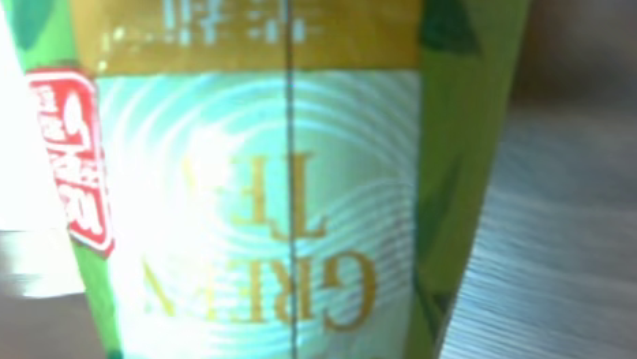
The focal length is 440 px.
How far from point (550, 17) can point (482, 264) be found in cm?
6.7

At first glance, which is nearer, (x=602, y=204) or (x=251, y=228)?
(x=251, y=228)

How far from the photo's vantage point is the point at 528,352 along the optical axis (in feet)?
0.452

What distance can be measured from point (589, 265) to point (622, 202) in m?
0.019

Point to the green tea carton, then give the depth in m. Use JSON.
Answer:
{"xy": [276, 197], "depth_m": 0.048}

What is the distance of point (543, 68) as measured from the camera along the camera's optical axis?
0.103 meters

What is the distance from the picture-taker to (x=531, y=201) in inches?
4.61

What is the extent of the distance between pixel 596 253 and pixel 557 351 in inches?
1.39

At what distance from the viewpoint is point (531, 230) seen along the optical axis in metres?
0.120

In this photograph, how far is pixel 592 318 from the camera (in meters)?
0.126

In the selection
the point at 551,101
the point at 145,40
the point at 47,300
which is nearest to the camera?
the point at 145,40

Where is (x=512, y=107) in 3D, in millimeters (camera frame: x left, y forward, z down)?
(-46, 109, -17)

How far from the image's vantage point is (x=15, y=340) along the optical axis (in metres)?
0.259

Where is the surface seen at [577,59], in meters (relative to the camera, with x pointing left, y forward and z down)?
(-0.056, 0.100, -0.026)

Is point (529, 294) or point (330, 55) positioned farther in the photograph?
point (529, 294)

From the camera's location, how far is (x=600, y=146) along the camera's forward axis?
0.106m

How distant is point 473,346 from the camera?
0.143m

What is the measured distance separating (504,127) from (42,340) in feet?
0.879
